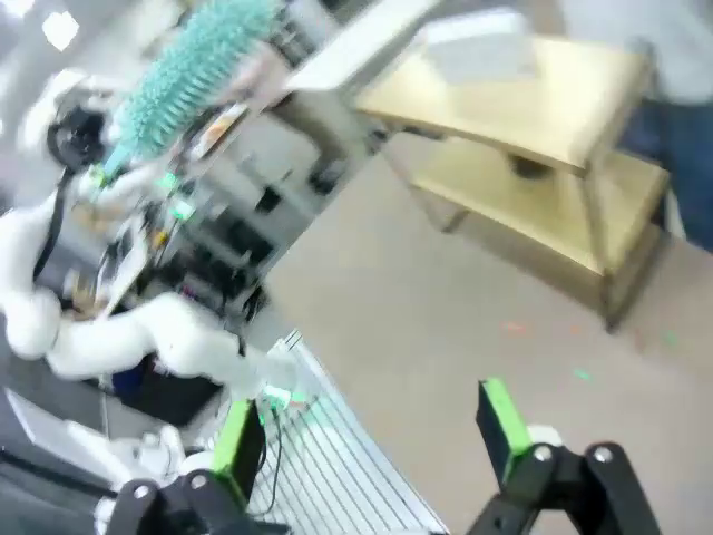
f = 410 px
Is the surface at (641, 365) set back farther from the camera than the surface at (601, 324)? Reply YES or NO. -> NO
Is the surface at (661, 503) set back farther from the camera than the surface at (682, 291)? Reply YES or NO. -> NO
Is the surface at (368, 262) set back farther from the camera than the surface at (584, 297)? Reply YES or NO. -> YES
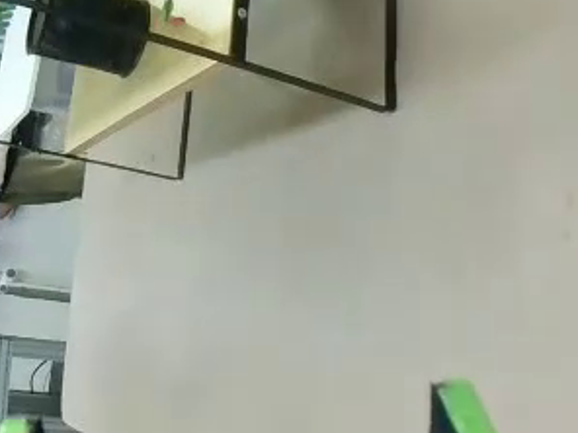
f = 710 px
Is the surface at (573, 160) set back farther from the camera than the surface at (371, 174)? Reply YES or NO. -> NO
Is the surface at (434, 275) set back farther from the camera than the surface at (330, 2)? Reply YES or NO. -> NO
